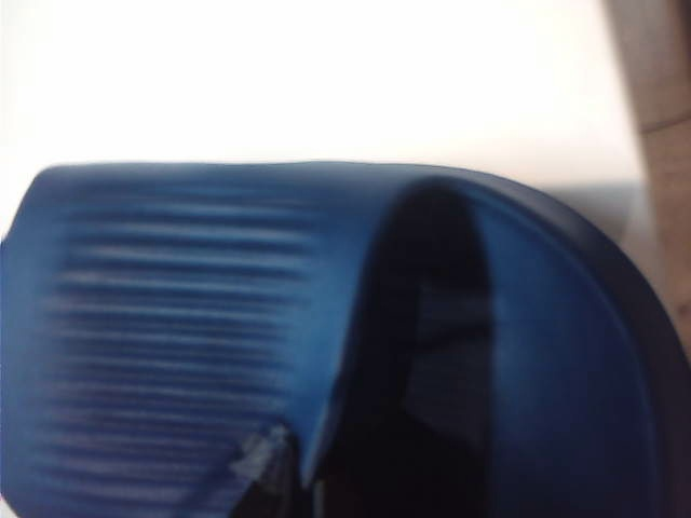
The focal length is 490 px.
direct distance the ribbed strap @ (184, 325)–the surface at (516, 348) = 8 centimeters.
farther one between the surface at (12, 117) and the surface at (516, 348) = The surface at (12, 117).
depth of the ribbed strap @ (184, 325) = 10 centimeters.
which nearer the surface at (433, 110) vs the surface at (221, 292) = The surface at (221, 292).
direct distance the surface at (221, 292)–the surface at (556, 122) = 9 centimeters.
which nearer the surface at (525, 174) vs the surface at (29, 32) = The surface at (525, 174).
